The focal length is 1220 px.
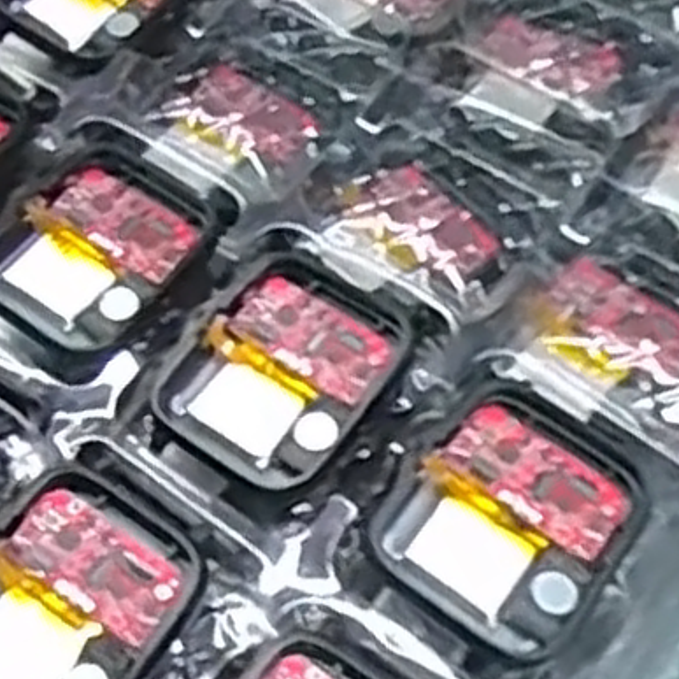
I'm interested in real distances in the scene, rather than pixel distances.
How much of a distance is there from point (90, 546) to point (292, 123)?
107 mm

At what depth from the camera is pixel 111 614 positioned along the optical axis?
201 mm

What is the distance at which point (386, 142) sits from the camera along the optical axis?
0.258 meters

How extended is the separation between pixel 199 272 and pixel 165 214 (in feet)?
0.059

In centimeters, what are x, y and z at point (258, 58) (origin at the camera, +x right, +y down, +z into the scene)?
(-1.8, -6.4, 27.6)

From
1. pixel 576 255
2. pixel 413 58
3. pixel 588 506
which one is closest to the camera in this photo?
pixel 588 506

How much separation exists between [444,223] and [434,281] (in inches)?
0.63

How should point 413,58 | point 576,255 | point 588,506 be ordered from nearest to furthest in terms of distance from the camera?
point 588,506
point 576,255
point 413,58

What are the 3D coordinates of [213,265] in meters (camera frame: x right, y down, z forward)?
(-0.024, -0.014, 0.235)

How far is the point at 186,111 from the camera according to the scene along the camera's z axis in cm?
26.8

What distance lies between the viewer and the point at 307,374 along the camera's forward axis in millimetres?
225

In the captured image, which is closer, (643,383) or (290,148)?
(643,383)

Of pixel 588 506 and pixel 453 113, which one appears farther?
pixel 453 113

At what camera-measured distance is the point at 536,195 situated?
0.250 meters

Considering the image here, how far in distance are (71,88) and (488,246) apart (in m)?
0.097

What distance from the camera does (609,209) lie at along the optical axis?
24.8 cm

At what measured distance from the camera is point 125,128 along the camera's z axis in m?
0.258

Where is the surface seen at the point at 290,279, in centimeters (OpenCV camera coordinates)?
(-0.9, -1.1, 23.4)

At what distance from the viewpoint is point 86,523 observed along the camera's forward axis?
0.208 metres

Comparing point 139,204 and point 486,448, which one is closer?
point 486,448

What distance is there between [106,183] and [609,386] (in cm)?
10.8

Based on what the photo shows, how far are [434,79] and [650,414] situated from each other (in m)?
0.090

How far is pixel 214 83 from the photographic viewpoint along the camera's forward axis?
0.273m
